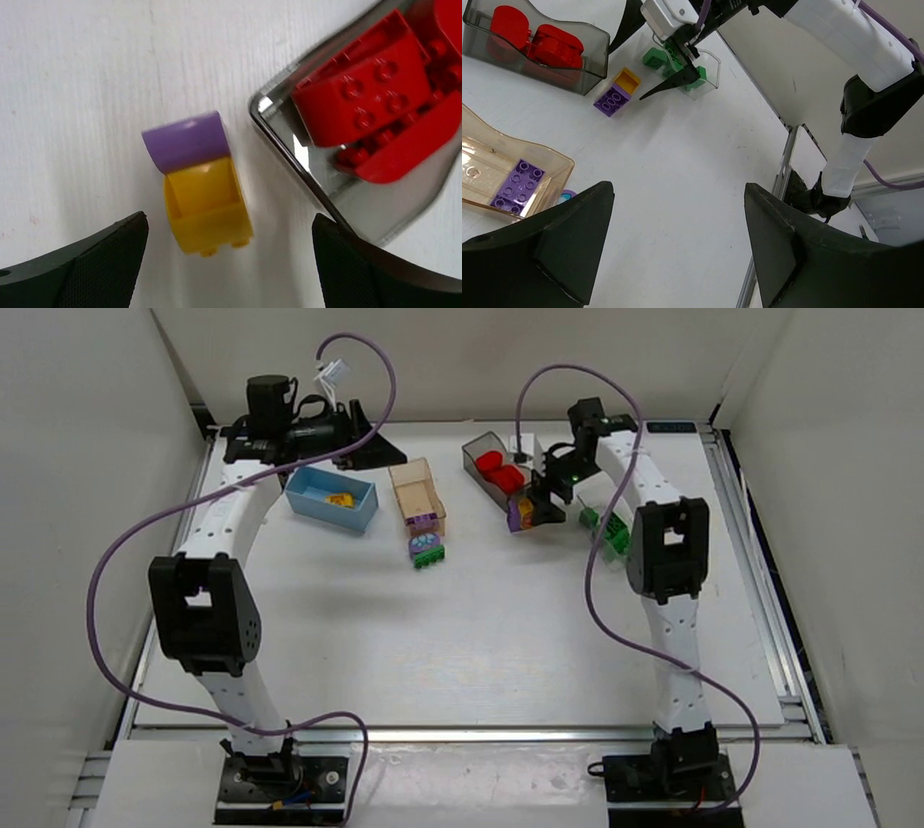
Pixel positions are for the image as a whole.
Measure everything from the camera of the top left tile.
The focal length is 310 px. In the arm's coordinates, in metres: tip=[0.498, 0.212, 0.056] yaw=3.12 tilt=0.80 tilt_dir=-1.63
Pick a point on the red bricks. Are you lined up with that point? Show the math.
Red bricks: at (368, 94)
Where the gripper would land if lowered vertically: (228, 220)
Offset right in the image ≈ 0.063 m
Offset up in the image ≈ 0.059 m
Image right, in the arm's axes = (cos(yaw), sin(yaw)) = (cos(3.12), sin(3.12)) = (-1.000, 0.022)
Image up, in the arm's axes = (-sin(yaw), cos(yaw)) = (-0.022, -1.000)
Move = offset right · image right + offset up · image up = 0.063 · (-1.000, 0.022) + 0.059 · (-0.022, -1.000) = (-0.064, -0.058) m
New position = tip + move = (0.498, 0.212) + (-0.064, -0.058) = (0.434, 0.154) m
Length of the move = √((-0.064)² + (-0.058)²) = 0.086 m
Lined up (within 0.02 m)? 0.086 ≥ 0.02, so no
